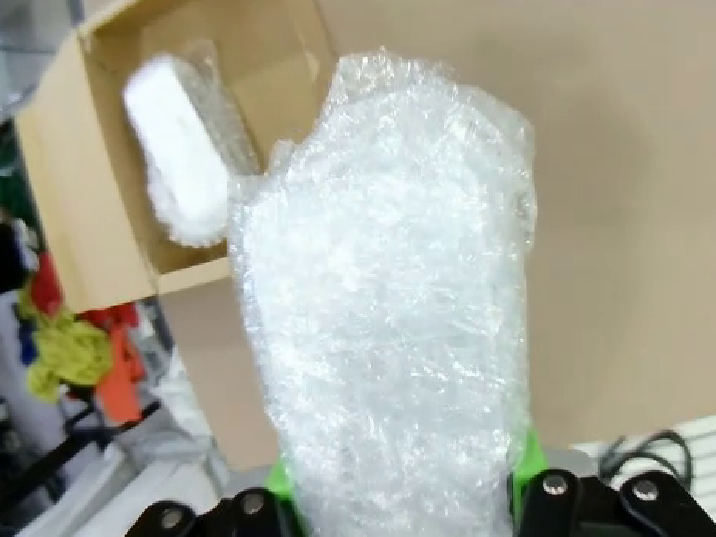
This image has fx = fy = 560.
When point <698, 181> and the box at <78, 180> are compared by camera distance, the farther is the box at <78, 180>.
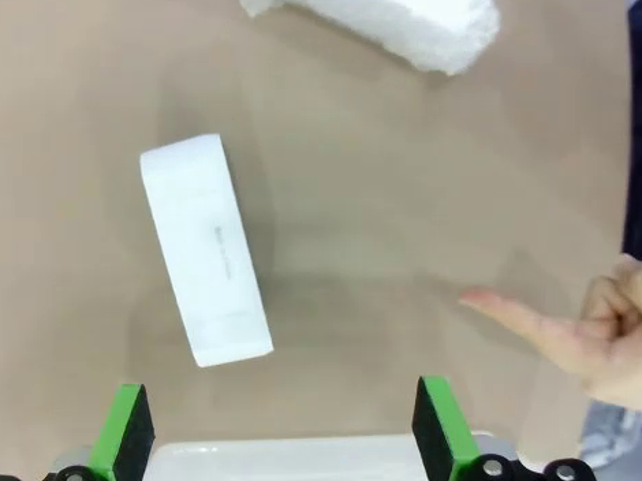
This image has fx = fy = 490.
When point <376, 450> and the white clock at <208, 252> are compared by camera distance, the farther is point <376, 450>.
